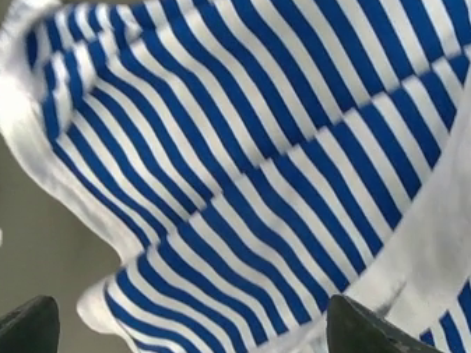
In which direction and by how much should the end effector translate sideways to align with the striped cloth near (334,116)? Tell me briefly. Answer: Approximately 0.045 m to the right.
